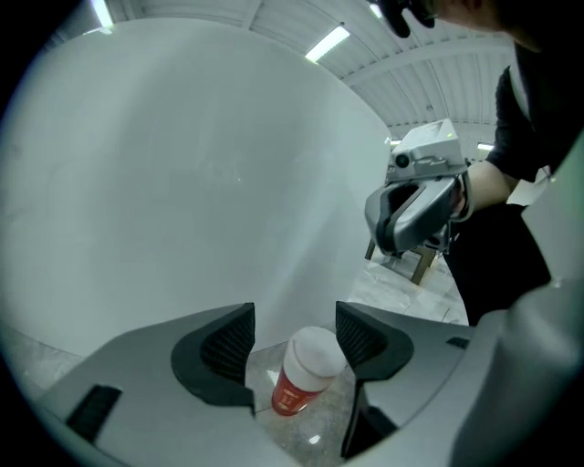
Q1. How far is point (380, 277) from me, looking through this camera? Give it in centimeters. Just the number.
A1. 73.7

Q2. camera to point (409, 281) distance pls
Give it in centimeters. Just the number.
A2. 73.8

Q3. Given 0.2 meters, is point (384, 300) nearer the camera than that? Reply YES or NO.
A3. NO

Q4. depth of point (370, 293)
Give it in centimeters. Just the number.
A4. 59.0

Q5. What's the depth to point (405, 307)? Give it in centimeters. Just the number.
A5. 50.0

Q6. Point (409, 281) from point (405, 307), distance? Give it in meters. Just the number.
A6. 0.342

